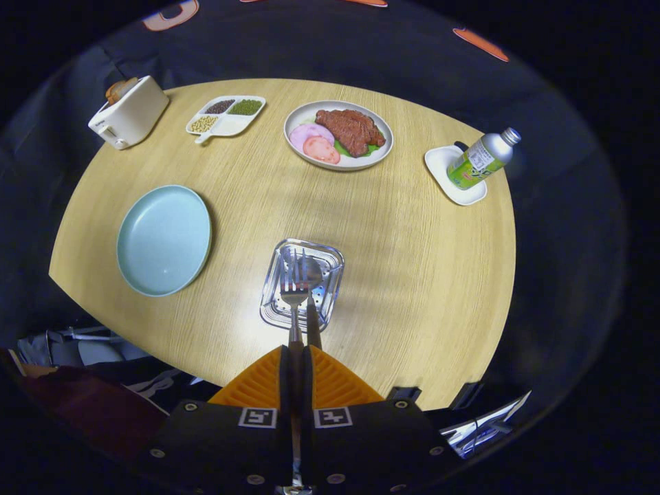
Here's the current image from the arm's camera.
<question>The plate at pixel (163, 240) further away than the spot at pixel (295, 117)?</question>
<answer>no</answer>
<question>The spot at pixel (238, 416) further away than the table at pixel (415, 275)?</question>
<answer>no</answer>
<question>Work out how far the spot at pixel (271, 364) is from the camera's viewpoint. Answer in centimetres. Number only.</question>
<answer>10.8</answer>
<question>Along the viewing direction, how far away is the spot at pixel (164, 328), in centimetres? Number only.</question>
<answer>27.7</answer>
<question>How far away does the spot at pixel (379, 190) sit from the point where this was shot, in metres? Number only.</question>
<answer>0.361</answer>
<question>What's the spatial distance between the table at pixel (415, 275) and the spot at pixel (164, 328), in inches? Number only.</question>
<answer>16.7</answer>
